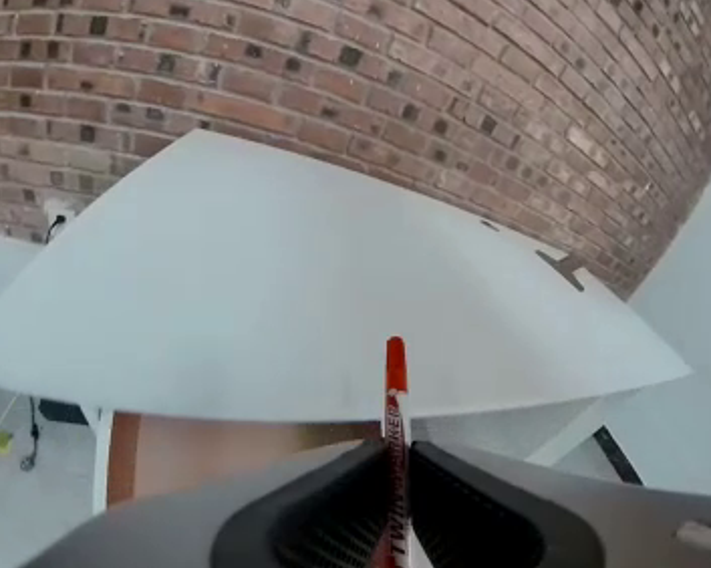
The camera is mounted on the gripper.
Measure the straight-line distance from the surface at <172, 474> to the desk located at <274, 287>. (Unit: cm) A rough figure will do. Digits only.
=> 27
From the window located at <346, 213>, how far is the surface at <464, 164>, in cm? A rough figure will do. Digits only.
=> not in this picture
what depth is the surface at <125, 397> at
(Unit: cm) A rough figure will do. Digits only.
=> 13
